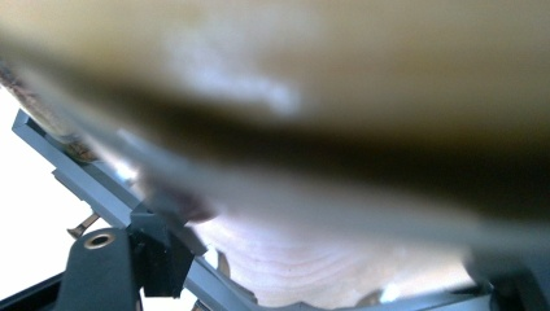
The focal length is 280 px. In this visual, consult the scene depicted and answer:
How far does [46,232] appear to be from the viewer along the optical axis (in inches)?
12.28

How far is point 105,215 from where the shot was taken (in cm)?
19.2

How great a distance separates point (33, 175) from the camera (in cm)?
34.4

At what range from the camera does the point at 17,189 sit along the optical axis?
336mm

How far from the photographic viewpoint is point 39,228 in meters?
0.314

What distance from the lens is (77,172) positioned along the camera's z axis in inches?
7.58

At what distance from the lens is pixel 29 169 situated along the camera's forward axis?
0.348m

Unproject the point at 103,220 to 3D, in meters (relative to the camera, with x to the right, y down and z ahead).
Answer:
(-0.132, 0.050, 0.216)

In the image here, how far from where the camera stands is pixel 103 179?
8.26 inches

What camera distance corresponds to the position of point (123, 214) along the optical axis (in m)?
0.178
